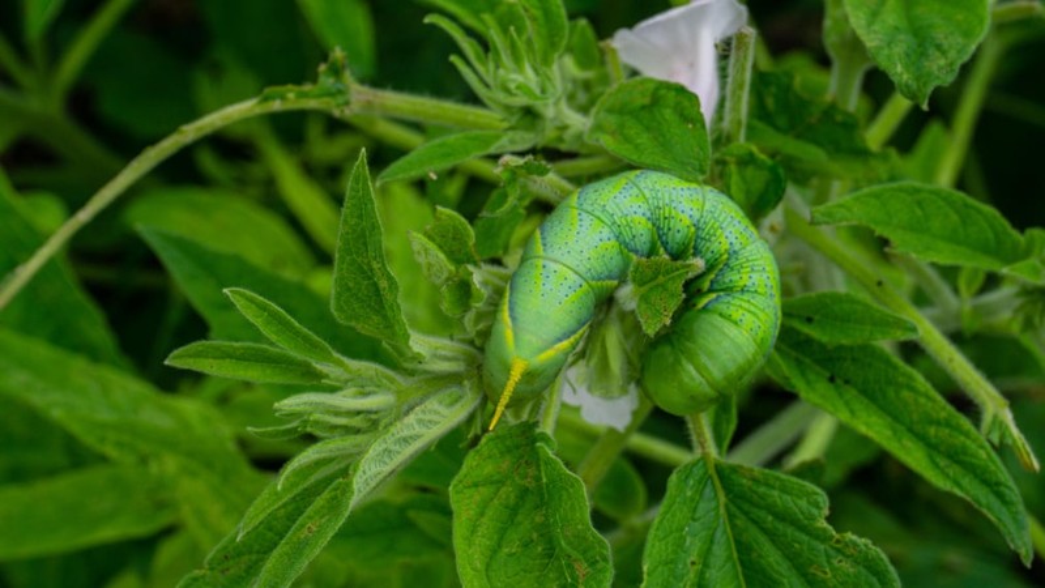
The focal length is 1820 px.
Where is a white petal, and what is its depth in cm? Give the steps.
Pixel: (597, 403)
Edge pixels: (562, 384), (630, 417)
Apparent size = √((630 − 562)² + (417 − 384)²) = 76 px
True size ≈ 1.1 cm
Depth = focal length × true size / apparent size = 1820 × 1.1 / 76 = 26.3 cm
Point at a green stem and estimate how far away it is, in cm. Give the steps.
Pixel: (928, 339)
Edge pixels: (789, 208), (1037, 469)
Apparent size = √((1037 − 789)² + (469 − 208)²) = 360 px
True size ≈ 5.4 cm
Depth = focal length × true size / apparent size = 1820 × 5.4 / 360 = 27.3 cm
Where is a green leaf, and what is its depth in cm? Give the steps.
Pixel: (903, 424)
Edge pixels: (783, 332), (1028, 525)
Apparent size = √((1028 − 783)² + (525 − 332)²) = 312 px
True size ≈ 4.5 cm
Depth = focal length × true size / apparent size = 1820 × 4.5 / 312 = 26.2 cm
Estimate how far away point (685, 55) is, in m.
0.280
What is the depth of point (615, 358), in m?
0.251
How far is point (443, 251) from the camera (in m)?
0.239
